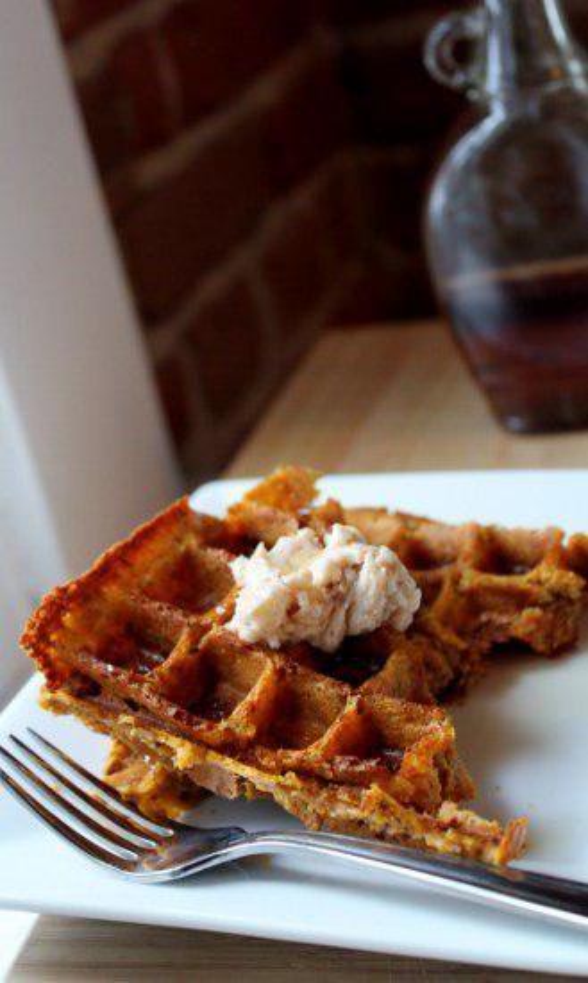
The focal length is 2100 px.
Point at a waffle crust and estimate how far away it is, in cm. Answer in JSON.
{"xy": [297, 694], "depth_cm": 52.7}
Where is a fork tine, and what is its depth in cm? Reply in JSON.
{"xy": [88, 798], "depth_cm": 52.4}
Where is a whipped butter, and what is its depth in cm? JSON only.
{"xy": [320, 590], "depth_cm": 52.1}
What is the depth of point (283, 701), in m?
0.526
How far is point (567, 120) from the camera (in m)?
0.706
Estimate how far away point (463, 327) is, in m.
0.725
